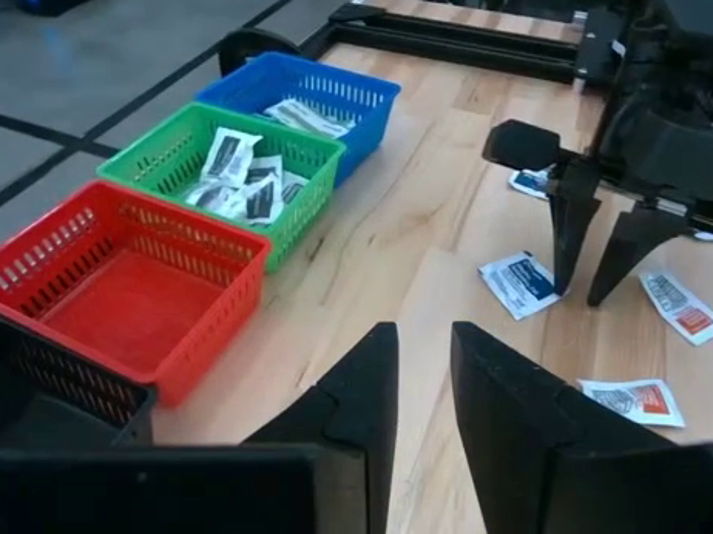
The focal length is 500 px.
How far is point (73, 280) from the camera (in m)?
0.348
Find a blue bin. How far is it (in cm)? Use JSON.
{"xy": [301, 104], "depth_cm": 49.2}
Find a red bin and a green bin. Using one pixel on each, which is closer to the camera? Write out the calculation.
Red bin: pixel (116, 280), depth ≈ 35.9 cm
Green bin: pixel (226, 173), depth ≈ 40.2 cm
Depths: 35.9 < 40.2
Closer to the camera: red bin
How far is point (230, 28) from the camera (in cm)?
280.0
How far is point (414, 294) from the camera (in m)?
0.359
